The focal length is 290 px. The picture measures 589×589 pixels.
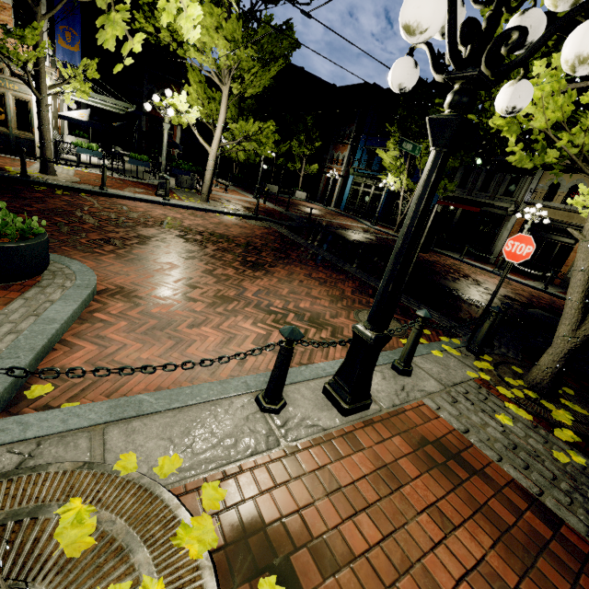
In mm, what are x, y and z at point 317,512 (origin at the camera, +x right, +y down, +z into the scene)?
(151, 1462, 1979)

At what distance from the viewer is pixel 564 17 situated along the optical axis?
1615 mm

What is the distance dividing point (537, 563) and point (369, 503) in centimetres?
119

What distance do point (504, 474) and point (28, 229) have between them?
18.8 feet

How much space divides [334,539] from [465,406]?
2.43 metres

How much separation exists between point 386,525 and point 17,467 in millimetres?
2362

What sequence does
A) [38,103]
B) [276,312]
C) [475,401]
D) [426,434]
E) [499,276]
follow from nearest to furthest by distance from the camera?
[426,434] → [475,401] → [276,312] → [38,103] → [499,276]

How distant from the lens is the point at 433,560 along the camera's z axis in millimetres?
1878

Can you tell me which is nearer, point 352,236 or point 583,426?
point 583,426

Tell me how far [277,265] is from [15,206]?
6.08m

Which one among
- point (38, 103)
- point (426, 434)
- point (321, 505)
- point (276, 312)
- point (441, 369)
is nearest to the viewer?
point (321, 505)

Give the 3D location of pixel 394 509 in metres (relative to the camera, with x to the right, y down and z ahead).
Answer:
(0.72, 1.56, 2.13)

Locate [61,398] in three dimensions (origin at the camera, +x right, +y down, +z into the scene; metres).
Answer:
(-1.93, 0.86, 2.43)

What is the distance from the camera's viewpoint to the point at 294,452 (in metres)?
2.37

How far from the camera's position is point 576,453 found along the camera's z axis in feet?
10.5

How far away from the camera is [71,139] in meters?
13.9

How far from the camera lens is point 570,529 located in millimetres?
2342

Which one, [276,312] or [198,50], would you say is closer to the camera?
[276,312]

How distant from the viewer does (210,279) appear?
554 centimetres

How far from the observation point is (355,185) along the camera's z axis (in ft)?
98.3

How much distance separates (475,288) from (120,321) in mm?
11435

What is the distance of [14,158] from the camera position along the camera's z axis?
11.7m

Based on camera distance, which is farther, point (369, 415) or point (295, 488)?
point (369, 415)
